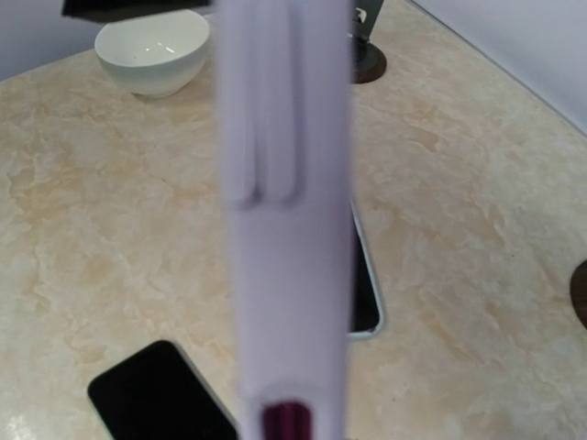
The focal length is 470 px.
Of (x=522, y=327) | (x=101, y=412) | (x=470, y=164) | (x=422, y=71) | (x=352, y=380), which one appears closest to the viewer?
(x=101, y=412)

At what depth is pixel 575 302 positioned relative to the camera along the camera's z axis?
360 millimetres

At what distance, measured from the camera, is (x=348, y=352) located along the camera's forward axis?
33.1cm

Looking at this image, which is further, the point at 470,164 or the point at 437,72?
the point at 437,72

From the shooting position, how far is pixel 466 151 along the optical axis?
46.5cm

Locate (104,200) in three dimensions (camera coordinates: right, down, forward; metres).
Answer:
(-0.165, -0.018, 0.402)

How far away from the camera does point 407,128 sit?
480 mm

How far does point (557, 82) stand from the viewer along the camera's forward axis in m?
0.535

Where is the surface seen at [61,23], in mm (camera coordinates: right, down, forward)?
(-289, -251, 534)

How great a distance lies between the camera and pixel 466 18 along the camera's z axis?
61.9cm

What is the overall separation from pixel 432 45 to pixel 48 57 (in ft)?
1.663

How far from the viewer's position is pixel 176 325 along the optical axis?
1.102ft

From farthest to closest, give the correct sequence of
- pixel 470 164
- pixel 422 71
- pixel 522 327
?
pixel 422 71 > pixel 470 164 > pixel 522 327

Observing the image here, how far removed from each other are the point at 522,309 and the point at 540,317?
0.017m

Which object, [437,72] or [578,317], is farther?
[437,72]

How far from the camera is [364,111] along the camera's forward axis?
493 mm

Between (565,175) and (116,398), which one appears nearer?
(116,398)

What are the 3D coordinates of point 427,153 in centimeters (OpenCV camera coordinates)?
(14.0, -6.7, 46.0)

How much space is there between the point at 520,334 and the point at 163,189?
0.327m

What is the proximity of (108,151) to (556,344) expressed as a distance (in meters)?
0.437

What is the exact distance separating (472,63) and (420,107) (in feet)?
0.446

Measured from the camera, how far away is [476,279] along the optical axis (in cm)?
37.3

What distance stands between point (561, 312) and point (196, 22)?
45.5 cm
